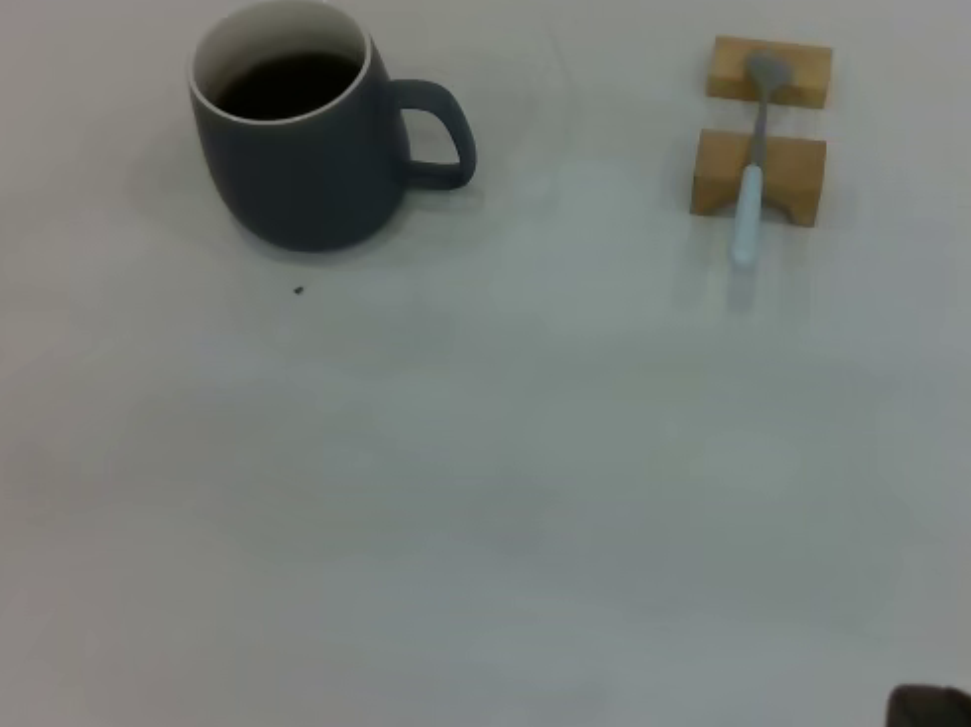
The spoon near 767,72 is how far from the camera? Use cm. Depth: 62.5 centimetres.
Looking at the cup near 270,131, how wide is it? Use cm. Somewhere near 9.4 centimetres.
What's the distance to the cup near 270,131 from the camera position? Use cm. I'd estimate 51.4 centimetres.
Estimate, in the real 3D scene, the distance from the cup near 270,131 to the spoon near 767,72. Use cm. About 26.2 centimetres apart.
